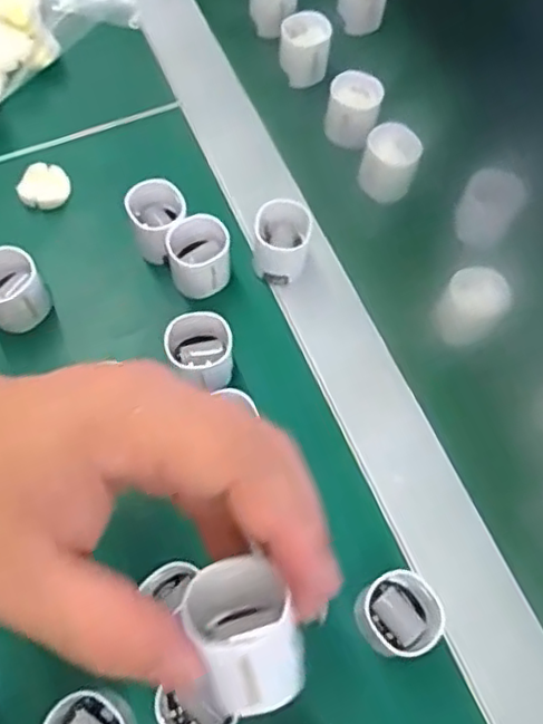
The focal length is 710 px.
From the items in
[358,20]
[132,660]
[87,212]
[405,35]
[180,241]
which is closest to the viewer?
[132,660]

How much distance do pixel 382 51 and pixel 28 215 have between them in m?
0.722

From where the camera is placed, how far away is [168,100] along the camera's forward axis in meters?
0.416

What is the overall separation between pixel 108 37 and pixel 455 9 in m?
0.629

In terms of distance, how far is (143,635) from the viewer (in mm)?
195

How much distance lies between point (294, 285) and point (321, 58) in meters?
0.157

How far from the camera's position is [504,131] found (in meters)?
0.900

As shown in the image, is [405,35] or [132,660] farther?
[405,35]

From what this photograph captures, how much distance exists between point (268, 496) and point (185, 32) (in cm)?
33.6

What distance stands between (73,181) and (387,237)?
65.5 centimetres

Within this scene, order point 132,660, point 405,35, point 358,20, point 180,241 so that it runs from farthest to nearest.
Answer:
point 405,35 → point 358,20 → point 180,241 → point 132,660

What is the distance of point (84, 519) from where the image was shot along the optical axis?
0.196 m

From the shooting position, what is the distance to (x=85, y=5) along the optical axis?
1.210 ft

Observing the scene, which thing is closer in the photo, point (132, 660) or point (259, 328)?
point (132, 660)

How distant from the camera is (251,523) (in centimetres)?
18.5

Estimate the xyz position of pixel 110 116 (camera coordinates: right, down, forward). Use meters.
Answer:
(-0.097, -0.150, 0.416)

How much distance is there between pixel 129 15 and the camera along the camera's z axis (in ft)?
1.222

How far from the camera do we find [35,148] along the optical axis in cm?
40.0

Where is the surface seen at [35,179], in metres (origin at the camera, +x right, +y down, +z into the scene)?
(-0.132, -0.103, 0.385)

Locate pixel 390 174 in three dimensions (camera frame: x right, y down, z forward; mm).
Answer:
(68, -107, 394)

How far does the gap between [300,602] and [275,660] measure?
0.018 meters

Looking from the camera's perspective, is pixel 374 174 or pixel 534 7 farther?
pixel 534 7

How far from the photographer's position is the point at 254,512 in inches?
7.29
